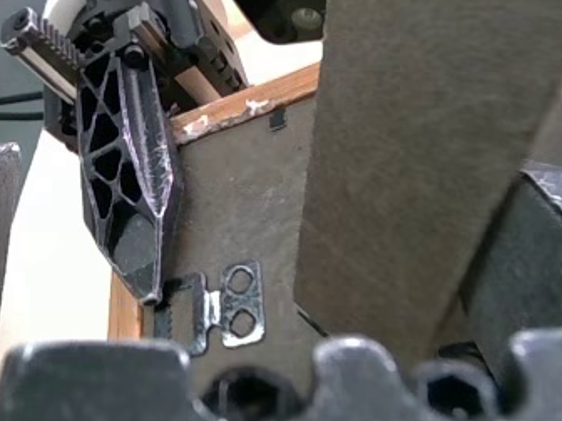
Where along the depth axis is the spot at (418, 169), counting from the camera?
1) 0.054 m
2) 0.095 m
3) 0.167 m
2
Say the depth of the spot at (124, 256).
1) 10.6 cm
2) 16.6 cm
2
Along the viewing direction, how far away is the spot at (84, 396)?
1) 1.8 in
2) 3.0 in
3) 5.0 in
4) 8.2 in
1
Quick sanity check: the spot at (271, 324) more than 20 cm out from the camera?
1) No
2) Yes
1
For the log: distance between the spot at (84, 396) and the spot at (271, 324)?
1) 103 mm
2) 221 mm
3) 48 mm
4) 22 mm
1
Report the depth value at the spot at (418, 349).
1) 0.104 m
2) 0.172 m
1
